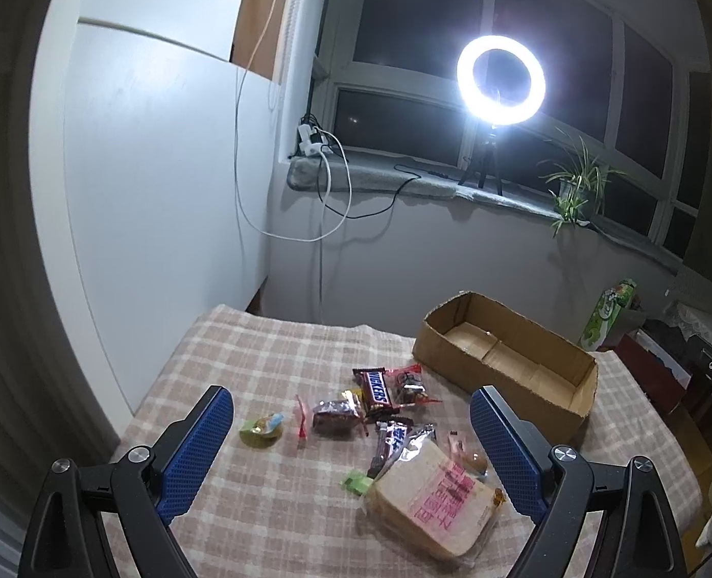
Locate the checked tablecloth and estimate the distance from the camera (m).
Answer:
(255, 350), 0.405 m

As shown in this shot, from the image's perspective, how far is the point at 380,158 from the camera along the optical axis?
4.342 ft

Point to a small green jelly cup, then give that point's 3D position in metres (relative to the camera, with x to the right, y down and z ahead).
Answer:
(260, 429), at (-0.093, 0.137, 0.276)

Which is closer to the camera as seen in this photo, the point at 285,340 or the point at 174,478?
the point at 174,478

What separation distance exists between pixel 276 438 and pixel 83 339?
8.35 inches

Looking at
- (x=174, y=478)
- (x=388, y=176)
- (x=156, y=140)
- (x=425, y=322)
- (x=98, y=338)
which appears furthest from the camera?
(x=388, y=176)

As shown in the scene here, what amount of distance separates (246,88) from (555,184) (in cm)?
91.5

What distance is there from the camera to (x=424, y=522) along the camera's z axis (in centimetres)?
18.9

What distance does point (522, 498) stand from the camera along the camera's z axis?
6.2 cm

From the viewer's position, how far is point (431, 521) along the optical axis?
190 mm

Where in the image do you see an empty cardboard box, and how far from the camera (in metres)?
[508,355], 0.466 metres

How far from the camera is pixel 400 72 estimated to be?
1213 mm

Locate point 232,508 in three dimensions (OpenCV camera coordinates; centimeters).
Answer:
(-10.7, 19.0, 20.9)

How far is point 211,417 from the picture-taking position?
0.09 metres

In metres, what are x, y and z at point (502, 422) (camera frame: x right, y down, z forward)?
(0.045, 0.040, 0.081)

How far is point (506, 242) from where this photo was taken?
0.81 m

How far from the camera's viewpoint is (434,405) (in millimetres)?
363

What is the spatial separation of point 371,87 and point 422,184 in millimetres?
855

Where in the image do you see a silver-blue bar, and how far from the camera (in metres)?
(394, 439), 0.290 metres

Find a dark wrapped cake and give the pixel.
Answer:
[335,414]

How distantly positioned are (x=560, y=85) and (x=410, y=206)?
1379 millimetres

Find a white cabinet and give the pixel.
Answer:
(153, 207)

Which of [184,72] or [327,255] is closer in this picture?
[184,72]
